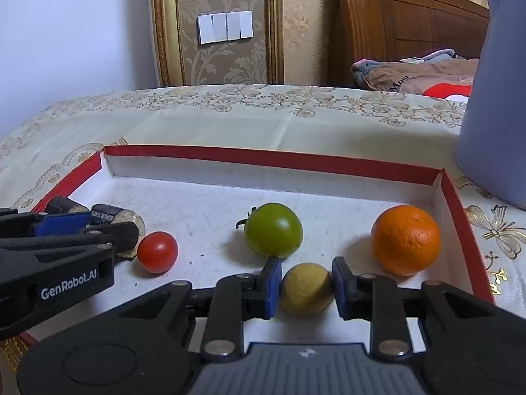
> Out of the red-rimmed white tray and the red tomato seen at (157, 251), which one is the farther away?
The red-rimmed white tray is further away.
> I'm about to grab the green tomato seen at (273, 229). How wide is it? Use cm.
Just about 3.4 centimetres.
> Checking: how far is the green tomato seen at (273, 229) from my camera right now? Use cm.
The camera is 16.9 centimetres from the green tomato seen at (273, 229).
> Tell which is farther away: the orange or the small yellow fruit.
That would be the orange.
